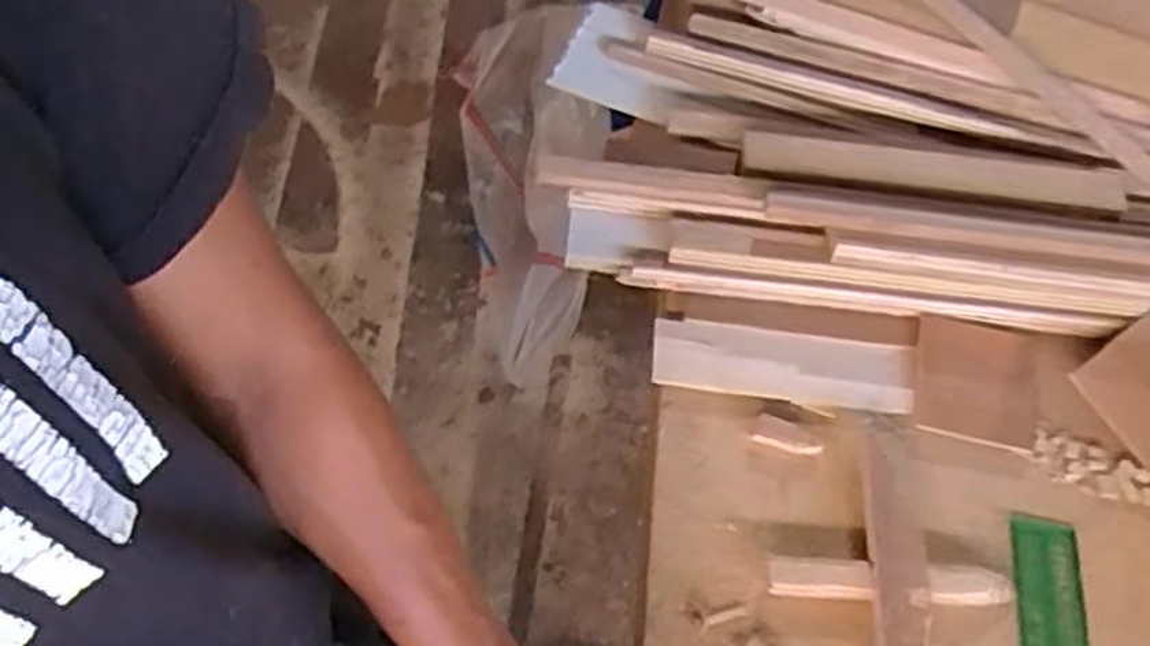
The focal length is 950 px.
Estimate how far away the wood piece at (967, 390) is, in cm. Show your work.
Edges: (976, 324), (976, 441)
True span ≈ 8.3 cm
Span in pixels = 441 - 324 = 117 px
Depth = focal length · true span / span in pixels = 950 · 8.3 / 117 = 67.4 cm
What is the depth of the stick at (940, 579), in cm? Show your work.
Edges: (768, 576), (1012, 588)
True span ≈ 15.6 cm
Span in pixels = √((1012 - 768)² + (588 - 576)²) = 244 px
Depth = focal length · true span / span in pixels = 950 · 15.6 / 244 = 60.7 cm
